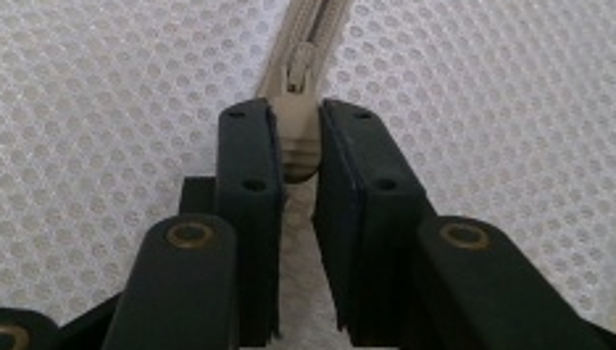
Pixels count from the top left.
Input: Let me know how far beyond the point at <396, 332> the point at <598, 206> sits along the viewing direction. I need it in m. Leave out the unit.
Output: 0.052
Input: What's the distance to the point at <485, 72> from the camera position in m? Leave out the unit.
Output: 0.138
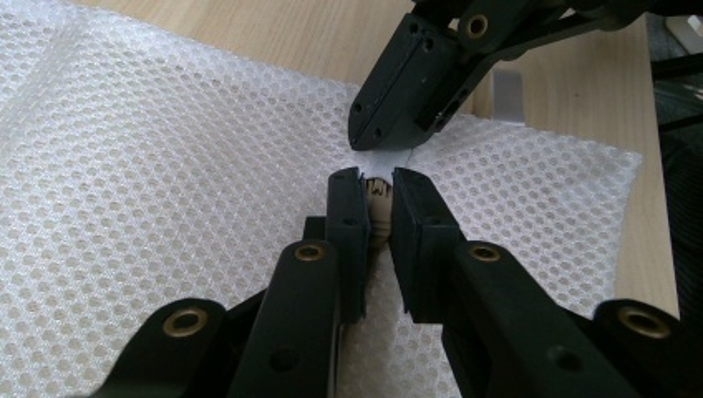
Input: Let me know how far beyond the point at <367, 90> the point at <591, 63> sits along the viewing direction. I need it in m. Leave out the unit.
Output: 0.052
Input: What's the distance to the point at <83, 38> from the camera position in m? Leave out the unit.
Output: 0.127
